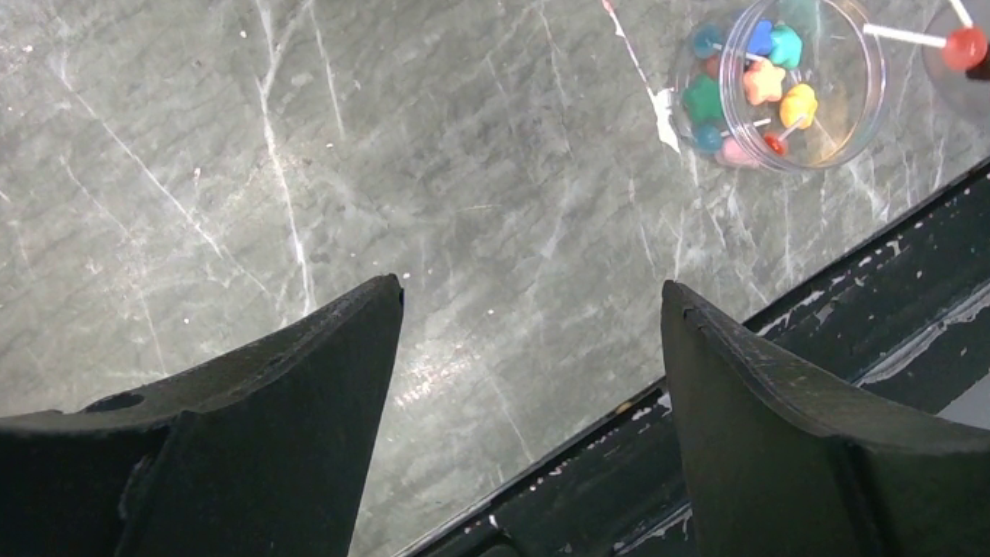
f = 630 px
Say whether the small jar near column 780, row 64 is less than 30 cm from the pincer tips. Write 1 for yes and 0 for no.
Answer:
1
